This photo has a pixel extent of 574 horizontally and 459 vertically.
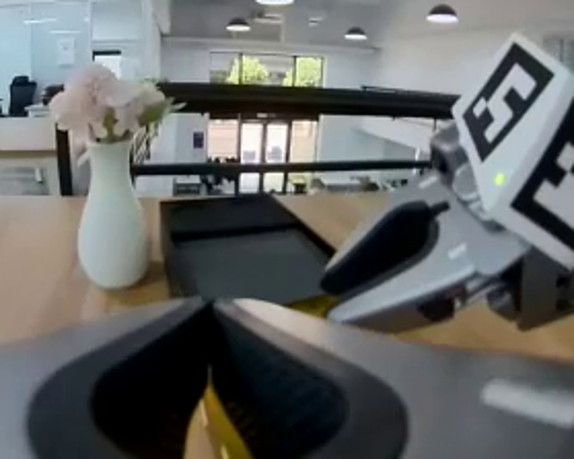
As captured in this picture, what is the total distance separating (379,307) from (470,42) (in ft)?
23.476

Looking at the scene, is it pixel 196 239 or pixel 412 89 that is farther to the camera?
pixel 412 89

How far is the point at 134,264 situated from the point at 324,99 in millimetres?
712

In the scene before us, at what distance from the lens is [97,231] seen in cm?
35.1

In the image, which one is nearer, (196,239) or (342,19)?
(196,239)

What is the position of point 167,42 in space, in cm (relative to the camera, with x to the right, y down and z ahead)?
(-231.2, -378.3, 519.1)

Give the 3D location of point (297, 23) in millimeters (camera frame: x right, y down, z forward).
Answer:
(419, -4235, 5675)

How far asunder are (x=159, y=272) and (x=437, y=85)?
729.2 centimetres

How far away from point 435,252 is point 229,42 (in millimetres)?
6652

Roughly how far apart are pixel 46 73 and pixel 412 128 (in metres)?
7.289

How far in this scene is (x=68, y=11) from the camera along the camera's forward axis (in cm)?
324.5

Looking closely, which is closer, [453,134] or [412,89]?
[453,134]

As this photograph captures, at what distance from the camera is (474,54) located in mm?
5272

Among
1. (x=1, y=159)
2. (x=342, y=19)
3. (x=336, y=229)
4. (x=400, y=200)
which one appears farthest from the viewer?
(x=342, y=19)

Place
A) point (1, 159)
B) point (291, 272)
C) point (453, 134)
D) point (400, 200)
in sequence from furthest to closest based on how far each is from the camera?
point (1, 159) > point (291, 272) > point (400, 200) > point (453, 134)

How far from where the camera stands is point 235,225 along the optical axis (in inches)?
18.39

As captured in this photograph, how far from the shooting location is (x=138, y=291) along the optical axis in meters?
0.401

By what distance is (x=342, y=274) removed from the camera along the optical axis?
23.3 cm

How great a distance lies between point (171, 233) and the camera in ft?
1.351

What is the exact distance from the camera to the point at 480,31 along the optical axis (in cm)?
498.4

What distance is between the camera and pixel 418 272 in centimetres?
17.7

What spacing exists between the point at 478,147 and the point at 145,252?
1.276 feet

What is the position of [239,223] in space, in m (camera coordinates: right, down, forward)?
(-0.070, -0.008, 0.472)
